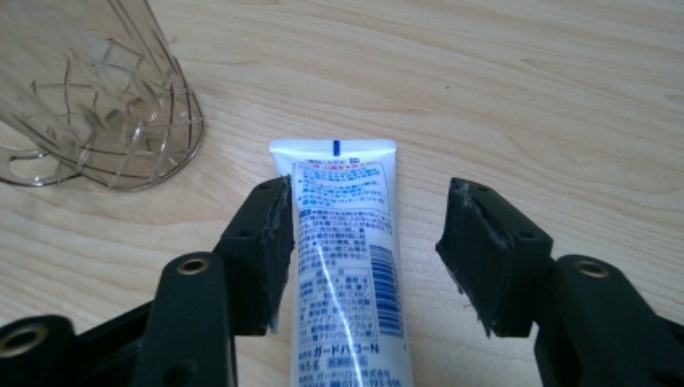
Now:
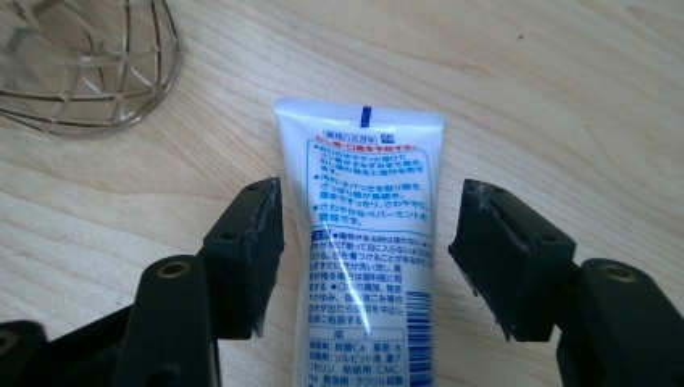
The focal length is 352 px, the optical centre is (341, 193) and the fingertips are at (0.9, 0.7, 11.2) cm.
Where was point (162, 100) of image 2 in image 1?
[191, 160]
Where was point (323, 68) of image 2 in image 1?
[305, 125]
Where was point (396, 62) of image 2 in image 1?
[357, 114]
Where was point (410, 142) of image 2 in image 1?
[370, 160]
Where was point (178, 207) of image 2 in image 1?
[202, 229]
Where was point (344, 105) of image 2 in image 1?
[320, 141]
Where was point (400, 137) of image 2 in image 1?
[364, 159]
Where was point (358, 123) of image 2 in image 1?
[332, 153]
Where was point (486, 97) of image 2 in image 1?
[427, 128]
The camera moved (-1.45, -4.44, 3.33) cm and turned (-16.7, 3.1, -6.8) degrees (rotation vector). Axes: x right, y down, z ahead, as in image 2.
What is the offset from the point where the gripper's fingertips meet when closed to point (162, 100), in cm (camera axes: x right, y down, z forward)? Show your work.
Same point in image 1: (191, 160)
Lens distortion: small
With the camera's turn undone = (191, 160) rotated by (16.7, -3.1, 6.8) degrees = (166, 27)
Parallax in y = 27 − 100 = -73 px
Pixels from centre = 27 − 193 = -166 px
Depth = (focal length × move down − pixels from centre × move ahead) / parallax = (352 × (-4.44) − (-166) × 3.33) / (-73) = (-1562.88 − (-552.78)) / (-73) = -1010.1 / (-73) = 13.8 cm
Right of the camera = (x − centre x) × depth / focal length = (162 − 341) × 13.8 / 352 = -7.0 cm
Down from the camera = (y − centre y) × depth / focal length = (100 − 193) × 13.8 / 352 = -3.6 cm
From the fingertips = (right, down, depth) − fingertips = (-7.0, -3.6, 13.8) − (0.9, 0.7, 11.2) = (-7.9, -4.3, 2.6) cm
Between the fingers? no
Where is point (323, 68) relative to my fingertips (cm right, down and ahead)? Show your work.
Same point in image 1: (305, 125)
Lens distortion: small
With the camera's turn undone = (305, 125) rotated by (16.7, -3.1, 6.8) degrees = (296, 2)
Parallax in y = 2 − 68 = -66 px
Pixels from centre = 2 − 193 = -191 px
Depth = (focal length × move down − pixels from centre × move ahead) / parallax = (352 × (-4.44) − (-191) × 3.33) / (-66) = (-1562.88 − (-636.03)) / (-66) = -926.85 / (-66) = 14.0 cm
Right of the camera = (x − centre x) × depth / focal length = (323 − 341) × 14.0 / 352 = -0.7 cm
Down from the camera = (y − centre y) × depth / focal length = (68 − 193) × 14.0 / 352 = -5.0 cm
From the fingertips = (right, down, depth) − fingertips = (-0.7, -5.0, 14.0) − (0.9, 0.7, 11.2) = (-1.6, -5.7, 2.8) cm
Between the fingers? no
